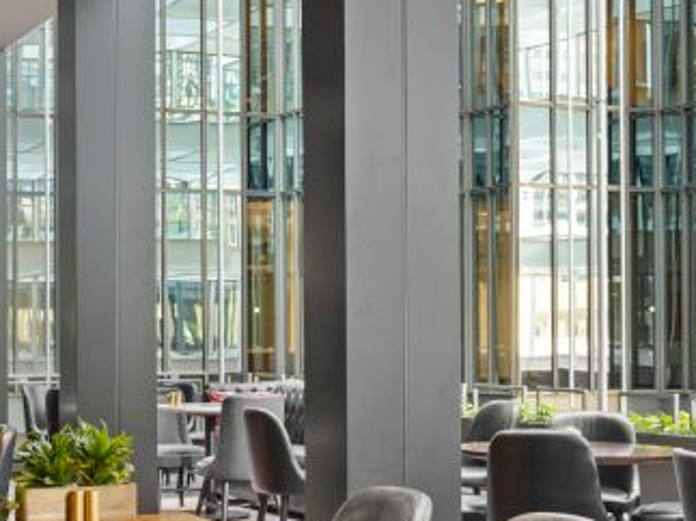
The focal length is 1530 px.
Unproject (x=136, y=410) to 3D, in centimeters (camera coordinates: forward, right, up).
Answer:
(800, -111, -79)

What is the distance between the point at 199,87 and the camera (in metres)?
21.4

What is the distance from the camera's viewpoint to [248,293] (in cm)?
2145

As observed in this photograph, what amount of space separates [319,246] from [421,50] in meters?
0.76

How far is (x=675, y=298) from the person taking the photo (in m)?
20.2

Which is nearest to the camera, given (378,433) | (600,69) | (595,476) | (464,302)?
(378,433)

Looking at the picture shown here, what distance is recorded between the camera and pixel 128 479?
4475 millimetres

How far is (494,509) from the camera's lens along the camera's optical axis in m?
7.11

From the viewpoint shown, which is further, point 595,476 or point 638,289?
point 638,289

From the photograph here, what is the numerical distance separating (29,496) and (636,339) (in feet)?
57.2

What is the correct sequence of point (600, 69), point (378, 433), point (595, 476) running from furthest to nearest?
point (600, 69) → point (595, 476) → point (378, 433)

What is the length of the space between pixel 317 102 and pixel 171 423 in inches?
320

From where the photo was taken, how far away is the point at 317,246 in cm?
528

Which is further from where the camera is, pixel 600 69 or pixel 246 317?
pixel 246 317

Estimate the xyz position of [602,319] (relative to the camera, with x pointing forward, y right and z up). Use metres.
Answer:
(12.62, 2.08, -0.49)

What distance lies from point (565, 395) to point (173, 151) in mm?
7388

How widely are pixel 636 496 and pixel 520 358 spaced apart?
1071 cm

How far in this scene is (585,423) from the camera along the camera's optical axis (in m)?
8.83

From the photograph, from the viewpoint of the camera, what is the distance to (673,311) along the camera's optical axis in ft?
66.3

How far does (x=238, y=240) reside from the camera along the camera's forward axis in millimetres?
21413

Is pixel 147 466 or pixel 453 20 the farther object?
pixel 147 466

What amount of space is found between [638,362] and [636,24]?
443 cm

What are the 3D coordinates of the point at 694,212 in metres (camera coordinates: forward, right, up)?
(19.78, 4.41, 0.61)
